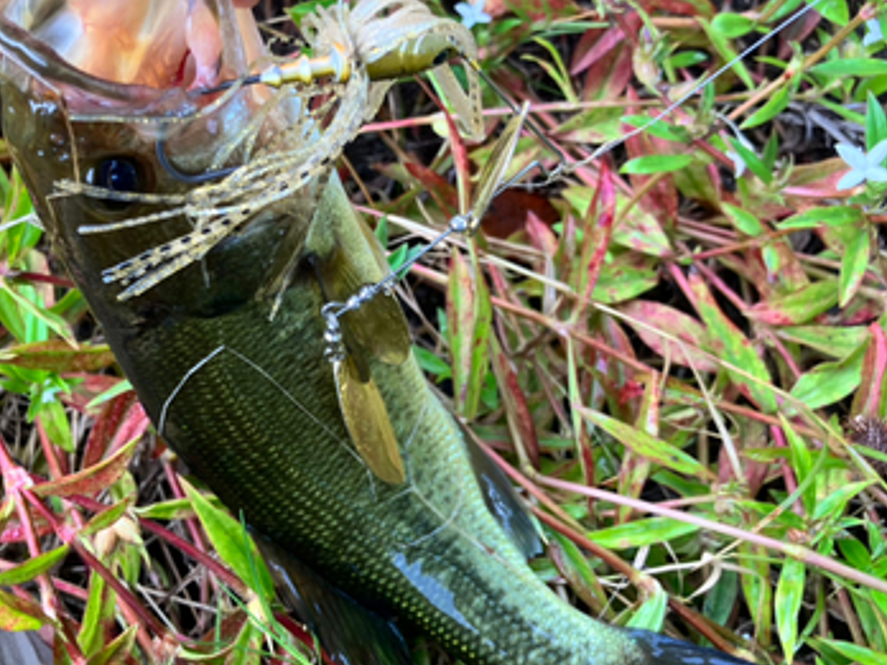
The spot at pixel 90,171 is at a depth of 25cm.
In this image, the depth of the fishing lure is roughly 26cm.
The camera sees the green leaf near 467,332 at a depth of 36cm.
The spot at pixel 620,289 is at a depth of 39cm.
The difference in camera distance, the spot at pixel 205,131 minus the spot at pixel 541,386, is -16cm.
